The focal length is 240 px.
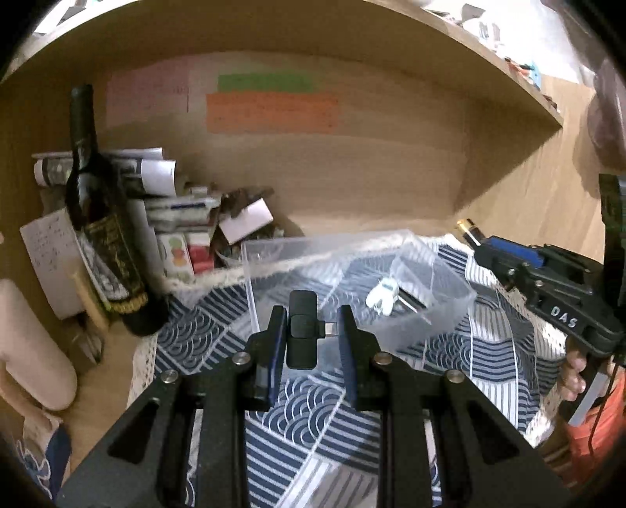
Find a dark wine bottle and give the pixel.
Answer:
(104, 231)

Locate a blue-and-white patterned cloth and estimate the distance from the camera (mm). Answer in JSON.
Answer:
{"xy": [462, 352], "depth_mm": 254}

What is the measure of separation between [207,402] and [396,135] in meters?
0.442

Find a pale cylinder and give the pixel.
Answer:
(27, 344)

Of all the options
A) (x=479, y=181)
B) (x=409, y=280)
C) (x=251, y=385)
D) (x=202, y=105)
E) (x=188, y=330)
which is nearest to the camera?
(x=251, y=385)

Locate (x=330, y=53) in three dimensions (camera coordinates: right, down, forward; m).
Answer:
(0.025, -0.275, 0.247)

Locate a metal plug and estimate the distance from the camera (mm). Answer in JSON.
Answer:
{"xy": [302, 330], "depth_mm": 117}

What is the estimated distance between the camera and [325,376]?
0.225 m

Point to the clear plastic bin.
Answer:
(450, 289)

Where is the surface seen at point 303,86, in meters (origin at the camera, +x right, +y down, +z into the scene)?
(-0.013, -0.244, 0.294)

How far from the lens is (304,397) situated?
0.203 meters

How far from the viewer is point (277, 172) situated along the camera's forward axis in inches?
14.30

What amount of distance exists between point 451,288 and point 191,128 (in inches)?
16.79

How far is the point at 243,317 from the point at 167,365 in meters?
0.110

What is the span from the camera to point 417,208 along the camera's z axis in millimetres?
474

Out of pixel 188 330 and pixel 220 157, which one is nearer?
pixel 188 330

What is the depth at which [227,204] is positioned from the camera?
12.13 inches

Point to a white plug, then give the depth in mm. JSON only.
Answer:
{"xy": [384, 293], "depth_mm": 290}

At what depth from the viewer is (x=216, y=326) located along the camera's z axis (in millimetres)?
256

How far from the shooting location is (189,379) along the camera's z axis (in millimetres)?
66

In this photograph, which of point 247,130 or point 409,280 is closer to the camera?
point 247,130

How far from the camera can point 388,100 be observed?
330 millimetres

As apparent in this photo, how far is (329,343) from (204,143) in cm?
31.6
